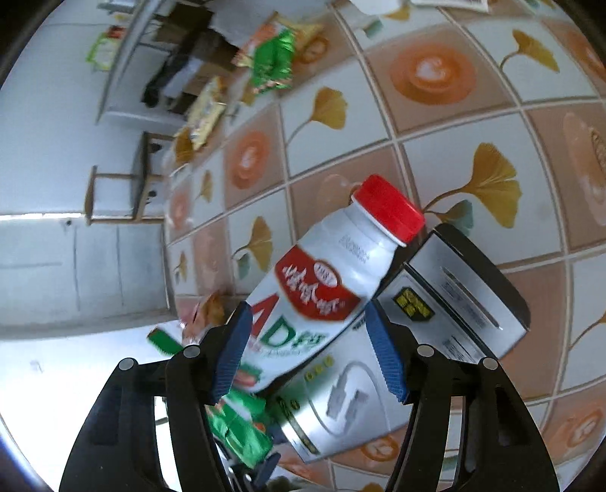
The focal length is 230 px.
The estimated depth of point (x=208, y=174) from the camera is 30.2cm.
The estimated depth of point (x=206, y=209) from the camera is 30.3cm.
The estimated depth of point (x=346, y=135) from the camera is 17.1cm.
The estimated depth of point (x=484, y=361) from the camera is 6.3cm.
The estimated depth of point (x=233, y=157) from the camera is 26.3cm.
The estimated depth of point (x=261, y=205) from the camera is 23.1cm.
